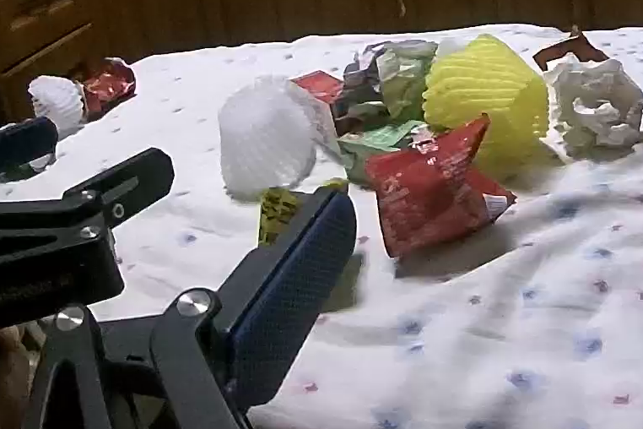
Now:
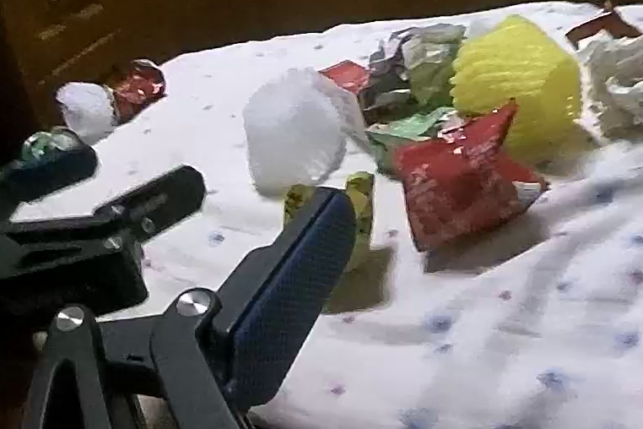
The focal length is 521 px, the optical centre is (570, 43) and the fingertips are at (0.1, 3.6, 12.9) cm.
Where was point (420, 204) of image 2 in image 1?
[393, 211]
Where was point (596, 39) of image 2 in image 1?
[563, 61]
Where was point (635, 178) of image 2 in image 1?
[598, 194]
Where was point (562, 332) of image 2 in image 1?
[529, 336]
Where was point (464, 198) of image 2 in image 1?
[435, 207]
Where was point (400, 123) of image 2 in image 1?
[371, 134]
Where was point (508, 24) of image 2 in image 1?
[479, 42]
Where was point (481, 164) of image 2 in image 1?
[452, 175]
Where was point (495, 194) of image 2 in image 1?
[465, 205]
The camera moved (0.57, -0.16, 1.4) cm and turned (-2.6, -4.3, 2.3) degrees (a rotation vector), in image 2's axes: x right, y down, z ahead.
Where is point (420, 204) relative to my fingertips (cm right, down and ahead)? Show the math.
Same point in image 1: (393, 211)
Lens distortion: too large to triangulate
Depth by eye ≈ 24.2 cm
Right of the camera ≈ -7.4 cm
Down from the camera ≈ 8.0 cm
From the fingertips = (right, down, depth) − fingertips = (-7.4, 8.0, 24.2) − (0.1, 3.6, 12.9) = (-7.5, 4.4, 11.3) cm
Would closing now pinch that exact spot? no
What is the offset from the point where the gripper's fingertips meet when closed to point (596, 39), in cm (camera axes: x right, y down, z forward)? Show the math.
Same point in image 1: (563, 61)
Lens distortion: small
Without the rotation = (563, 61) rotated by (2.6, 4.3, -2.3) degrees = (602, 37)
Disparity in x = 602 − 596 = 6 px, too small to triangulate
Depth by eye ≈ 35.4 cm
Right of the camera = (x − centre x) × depth / focal length = (596 − 570) × 35.4 / 521 = 1.8 cm
Down from the camera = (y − centre y) × depth / focal length = (39 − 43) × 35.4 / 521 = -0.3 cm
From the fingertips = (right, down, depth) − fingertips = (1.8, -0.3, 35.4) − (0.1, 3.6, 12.9) = (1.7, -3.9, 22.5) cm
Would closing now pinch that exact spot? no
